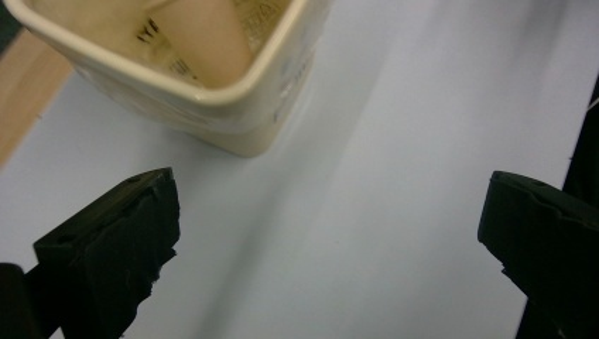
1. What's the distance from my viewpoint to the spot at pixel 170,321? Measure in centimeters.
The camera is 26.6 cm from the spot at pixel 170,321.
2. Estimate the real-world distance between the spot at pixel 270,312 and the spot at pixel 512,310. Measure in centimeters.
Close to 21.7 cm.
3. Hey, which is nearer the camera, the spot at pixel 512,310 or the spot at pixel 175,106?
I'd say the spot at pixel 175,106.
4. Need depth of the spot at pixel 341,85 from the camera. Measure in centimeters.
The depth is 31.6 cm.
